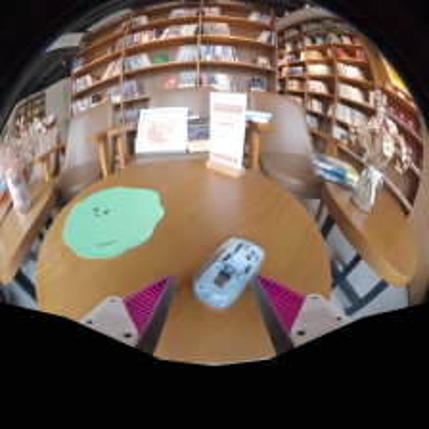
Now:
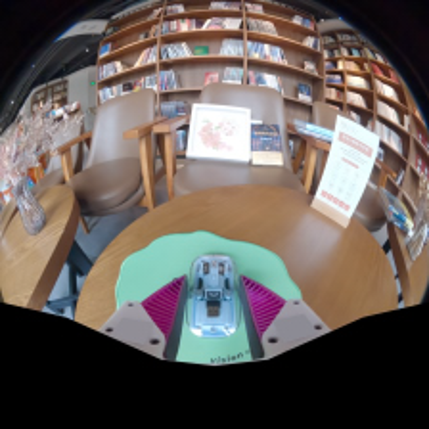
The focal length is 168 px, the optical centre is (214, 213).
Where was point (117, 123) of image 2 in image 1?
[85, 132]
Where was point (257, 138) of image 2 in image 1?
[193, 131]
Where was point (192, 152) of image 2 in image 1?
[140, 148]
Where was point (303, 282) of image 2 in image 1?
[170, 206]
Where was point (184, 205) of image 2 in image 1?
[114, 177]
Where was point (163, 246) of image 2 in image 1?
[95, 196]
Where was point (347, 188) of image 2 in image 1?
[229, 144]
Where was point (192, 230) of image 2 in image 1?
[113, 187]
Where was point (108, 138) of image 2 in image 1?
[78, 146]
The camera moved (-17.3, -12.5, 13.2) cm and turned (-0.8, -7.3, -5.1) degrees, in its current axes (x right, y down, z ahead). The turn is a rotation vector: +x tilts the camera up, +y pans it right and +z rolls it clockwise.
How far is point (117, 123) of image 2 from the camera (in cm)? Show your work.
Match in image 1: (85, 132)
Lens distortion: too large to triangulate
Depth by eye: about 77.1 cm
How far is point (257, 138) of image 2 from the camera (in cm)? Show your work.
Match in image 1: (193, 131)
Lens distortion: too large to triangulate
Depth by eye: about 73.1 cm
